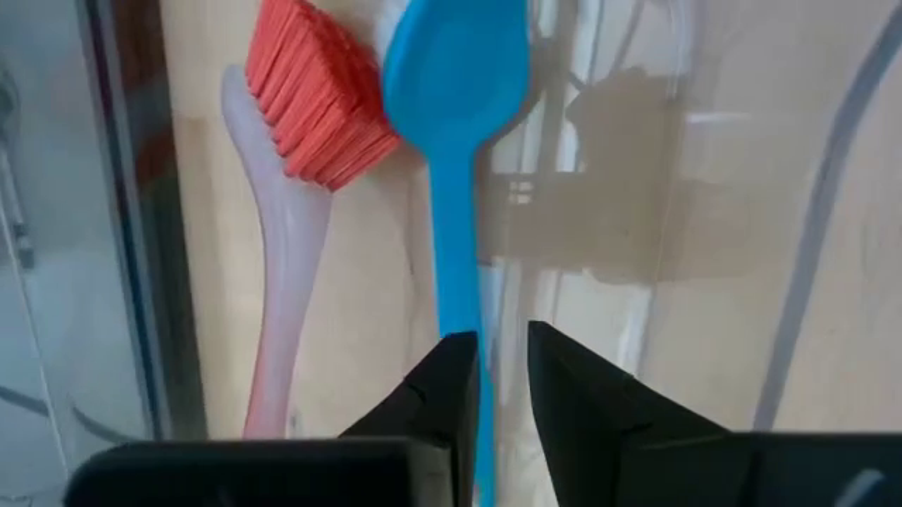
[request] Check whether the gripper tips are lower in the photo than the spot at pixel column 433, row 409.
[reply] no
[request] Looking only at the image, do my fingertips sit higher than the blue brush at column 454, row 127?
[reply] no
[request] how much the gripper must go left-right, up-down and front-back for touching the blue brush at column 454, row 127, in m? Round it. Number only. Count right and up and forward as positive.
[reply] [-0.01, 0.05, 0.04]
